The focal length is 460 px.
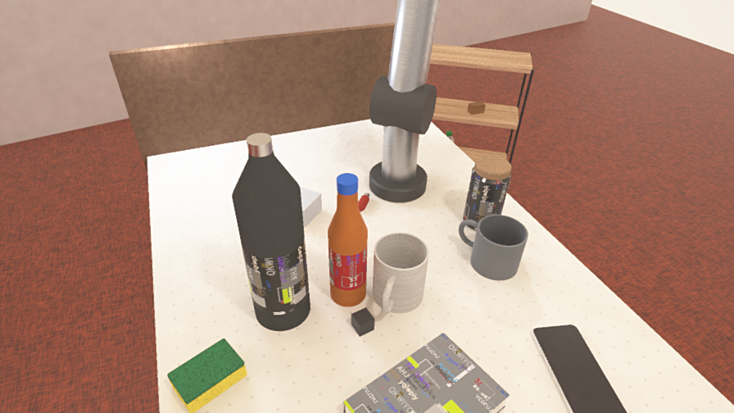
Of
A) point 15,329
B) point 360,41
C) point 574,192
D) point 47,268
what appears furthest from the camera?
point 574,192

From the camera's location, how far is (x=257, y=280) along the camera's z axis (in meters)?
0.65

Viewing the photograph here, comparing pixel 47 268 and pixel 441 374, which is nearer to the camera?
pixel 441 374

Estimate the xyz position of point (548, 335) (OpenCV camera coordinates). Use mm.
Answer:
(276, 196, 702)

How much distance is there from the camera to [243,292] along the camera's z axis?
2.519 feet

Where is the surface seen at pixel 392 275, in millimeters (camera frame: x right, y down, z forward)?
(39, 103, 689)

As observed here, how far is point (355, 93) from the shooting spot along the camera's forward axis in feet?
3.95

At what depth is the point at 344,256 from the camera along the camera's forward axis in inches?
26.75

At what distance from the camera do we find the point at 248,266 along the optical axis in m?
0.64

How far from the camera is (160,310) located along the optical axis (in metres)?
0.73

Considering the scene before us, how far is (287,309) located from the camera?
26.83 inches

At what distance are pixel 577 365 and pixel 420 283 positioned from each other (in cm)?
24.9

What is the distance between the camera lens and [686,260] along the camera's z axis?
2.08 meters

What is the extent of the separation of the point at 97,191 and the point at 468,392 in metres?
2.39

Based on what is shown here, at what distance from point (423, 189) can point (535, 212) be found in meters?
1.54

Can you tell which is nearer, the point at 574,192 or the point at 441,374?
the point at 441,374

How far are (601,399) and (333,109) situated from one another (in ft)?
2.88
